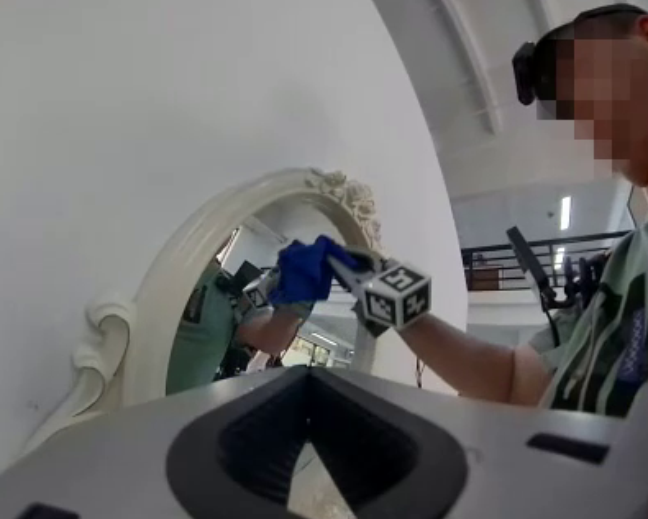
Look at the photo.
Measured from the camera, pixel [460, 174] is 553 centimetres away.
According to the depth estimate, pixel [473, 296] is 385 centimetres from the camera.
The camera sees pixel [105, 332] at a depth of 21 centimetres.
